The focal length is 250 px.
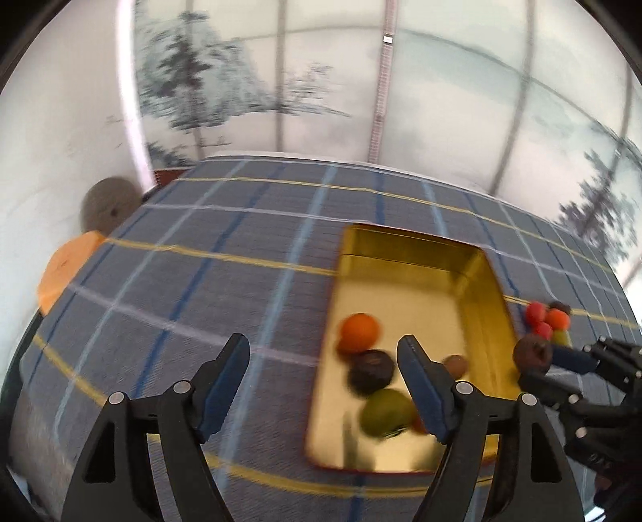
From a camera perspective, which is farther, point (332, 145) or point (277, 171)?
point (332, 145)

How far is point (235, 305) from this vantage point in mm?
241

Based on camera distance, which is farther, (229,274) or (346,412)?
(229,274)

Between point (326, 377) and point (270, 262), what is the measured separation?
0.151m

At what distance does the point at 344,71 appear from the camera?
0.657 metres

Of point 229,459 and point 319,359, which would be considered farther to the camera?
point 319,359

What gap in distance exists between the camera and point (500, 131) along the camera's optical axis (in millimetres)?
588

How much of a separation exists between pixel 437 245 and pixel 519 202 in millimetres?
817

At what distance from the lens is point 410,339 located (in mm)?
99

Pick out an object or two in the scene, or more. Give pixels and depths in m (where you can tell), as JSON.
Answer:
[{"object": "plaid tablecloth", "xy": [200, 288], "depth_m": 0.252}, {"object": "green fruit", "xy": [385, 412], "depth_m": 0.146}, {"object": "dark brown fruit", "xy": [533, 354]}, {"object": "orange disc", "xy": [64, 270]}, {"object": "grey disc", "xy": [104, 204]}, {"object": "small brown fruit", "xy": [455, 363], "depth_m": 0.183}]

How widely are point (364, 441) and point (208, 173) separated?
0.546 m

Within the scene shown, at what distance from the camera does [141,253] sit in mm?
286

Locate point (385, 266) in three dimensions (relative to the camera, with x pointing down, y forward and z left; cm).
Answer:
(-0.7, 28.8, -7.6)

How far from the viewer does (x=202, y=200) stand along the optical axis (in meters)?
0.385

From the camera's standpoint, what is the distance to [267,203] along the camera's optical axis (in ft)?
1.245

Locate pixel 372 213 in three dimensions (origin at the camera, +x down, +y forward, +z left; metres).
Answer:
(-0.091, 0.374, -0.080)

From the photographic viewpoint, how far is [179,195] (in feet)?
1.317

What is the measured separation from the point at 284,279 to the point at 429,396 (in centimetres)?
21.6
